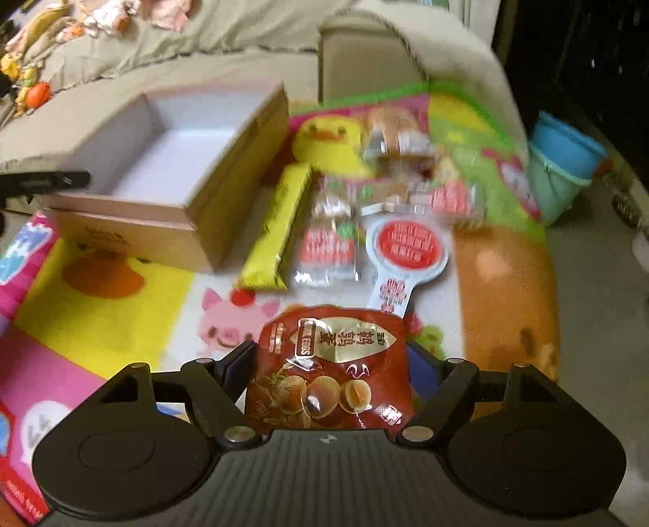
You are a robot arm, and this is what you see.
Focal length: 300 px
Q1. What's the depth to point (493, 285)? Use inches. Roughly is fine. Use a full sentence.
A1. Point (493, 285) lies at roughly 8 in from the camera.

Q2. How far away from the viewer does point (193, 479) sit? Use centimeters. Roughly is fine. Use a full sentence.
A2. Point (193, 479) has a depth from the camera of 4 cm.

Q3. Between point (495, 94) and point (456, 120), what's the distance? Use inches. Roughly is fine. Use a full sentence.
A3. distance from point (495, 94) to point (456, 120) is roughly 3 in

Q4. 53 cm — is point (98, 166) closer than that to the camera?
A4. yes

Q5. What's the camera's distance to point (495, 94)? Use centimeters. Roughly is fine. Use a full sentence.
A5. Point (495, 94) is at a depth of 31 cm.

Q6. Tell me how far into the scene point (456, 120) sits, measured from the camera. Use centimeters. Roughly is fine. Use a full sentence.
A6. The depth of point (456, 120) is 35 cm.

